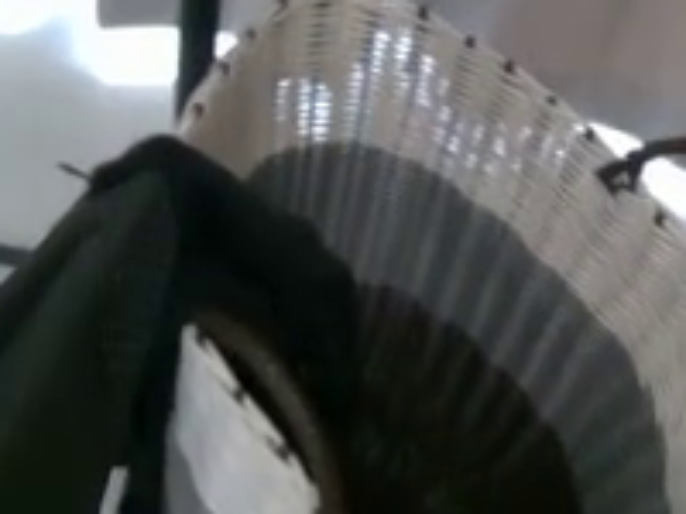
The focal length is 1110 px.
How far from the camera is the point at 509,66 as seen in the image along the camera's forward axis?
0.748 m

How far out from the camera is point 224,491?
0.635m

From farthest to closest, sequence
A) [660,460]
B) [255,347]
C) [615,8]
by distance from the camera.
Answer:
[615,8], [660,460], [255,347]

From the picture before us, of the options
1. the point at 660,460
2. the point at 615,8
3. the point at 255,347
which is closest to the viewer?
the point at 255,347

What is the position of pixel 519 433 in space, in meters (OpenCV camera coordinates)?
(0.153, 0.150, 0.938)

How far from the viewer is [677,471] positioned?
0.743 metres

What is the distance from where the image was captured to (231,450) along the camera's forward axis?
0.604 metres

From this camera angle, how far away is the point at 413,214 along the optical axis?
2.882 feet

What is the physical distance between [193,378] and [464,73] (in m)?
0.305

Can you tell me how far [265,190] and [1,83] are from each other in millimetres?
537

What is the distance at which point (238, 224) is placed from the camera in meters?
0.577

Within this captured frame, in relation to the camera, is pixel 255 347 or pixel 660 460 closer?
pixel 255 347

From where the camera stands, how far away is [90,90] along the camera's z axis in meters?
1.228

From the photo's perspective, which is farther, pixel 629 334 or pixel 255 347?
pixel 629 334

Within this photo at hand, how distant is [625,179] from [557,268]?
132mm

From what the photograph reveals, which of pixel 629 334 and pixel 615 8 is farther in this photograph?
pixel 615 8

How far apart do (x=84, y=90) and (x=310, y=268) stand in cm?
65.2

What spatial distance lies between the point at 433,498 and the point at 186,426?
39.5 centimetres

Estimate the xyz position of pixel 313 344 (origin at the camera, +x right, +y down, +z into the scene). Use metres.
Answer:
(-0.015, 0.053, 0.683)

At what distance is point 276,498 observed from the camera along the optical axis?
1.925ft

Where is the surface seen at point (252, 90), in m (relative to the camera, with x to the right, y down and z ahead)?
(-0.056, -0.108, 0.732)

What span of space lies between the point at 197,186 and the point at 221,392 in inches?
4.43

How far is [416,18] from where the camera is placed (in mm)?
770
